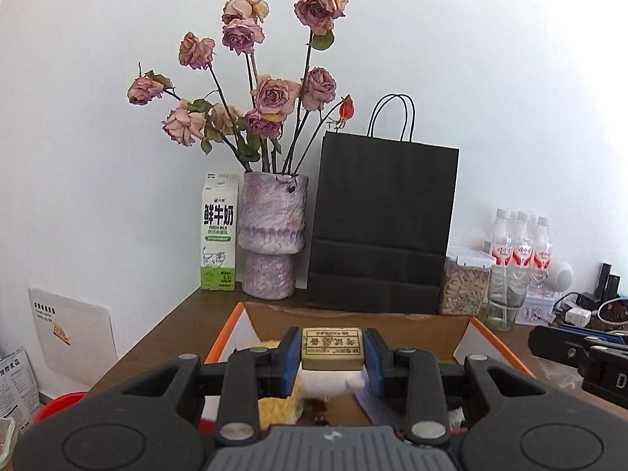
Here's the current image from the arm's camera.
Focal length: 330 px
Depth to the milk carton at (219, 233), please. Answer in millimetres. 615 mm
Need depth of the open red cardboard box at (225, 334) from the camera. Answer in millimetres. 329 mm
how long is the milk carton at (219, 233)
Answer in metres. 0.235 m
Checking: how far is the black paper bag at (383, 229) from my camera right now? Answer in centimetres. 59.6 cm
